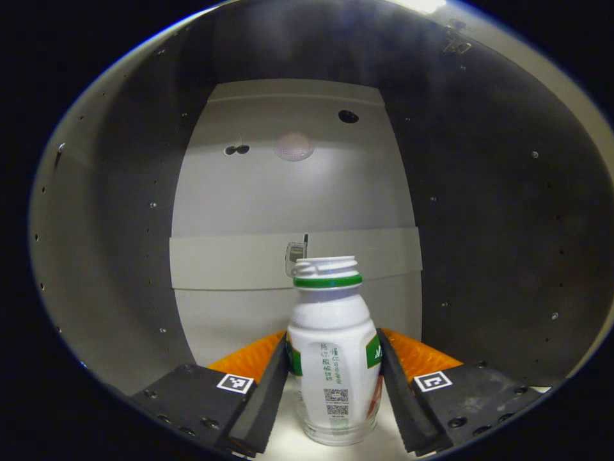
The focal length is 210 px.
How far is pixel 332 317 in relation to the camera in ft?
0.313

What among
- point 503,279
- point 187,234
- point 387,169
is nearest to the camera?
point 503,279

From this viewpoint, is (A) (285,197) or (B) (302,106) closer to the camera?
(A) (285,197)

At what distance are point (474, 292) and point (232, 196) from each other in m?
0.328

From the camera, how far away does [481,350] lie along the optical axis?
0.127 m

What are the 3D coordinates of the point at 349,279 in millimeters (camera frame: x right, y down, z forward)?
(22, 29, 102)

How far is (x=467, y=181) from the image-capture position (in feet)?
0.564

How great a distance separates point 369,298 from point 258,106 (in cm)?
39.9

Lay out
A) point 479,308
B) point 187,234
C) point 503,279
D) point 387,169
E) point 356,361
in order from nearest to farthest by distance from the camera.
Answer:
point 356,361
point 503,279
point 479,308
point 187,234
point 387,169

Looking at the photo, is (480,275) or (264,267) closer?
(480,275)

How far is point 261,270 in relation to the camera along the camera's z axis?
9.46 inches

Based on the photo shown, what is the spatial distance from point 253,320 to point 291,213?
163 mm

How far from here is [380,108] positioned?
0.337 meters

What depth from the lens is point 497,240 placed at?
0.447 feet

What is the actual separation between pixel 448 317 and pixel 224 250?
1.008ft

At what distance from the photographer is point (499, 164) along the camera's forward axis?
0.122 metres

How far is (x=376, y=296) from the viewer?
25.6 cm

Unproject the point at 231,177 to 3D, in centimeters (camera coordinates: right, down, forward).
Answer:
(-10.6, -8.4, 26.4)

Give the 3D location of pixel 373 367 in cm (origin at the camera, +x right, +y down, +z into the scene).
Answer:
(3.5, 9.1, 8.9)

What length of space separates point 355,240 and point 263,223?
0.401ft

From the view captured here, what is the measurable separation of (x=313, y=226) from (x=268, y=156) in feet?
0.439

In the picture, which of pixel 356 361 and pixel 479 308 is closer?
pixel 356 361

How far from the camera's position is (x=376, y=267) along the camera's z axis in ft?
0.865
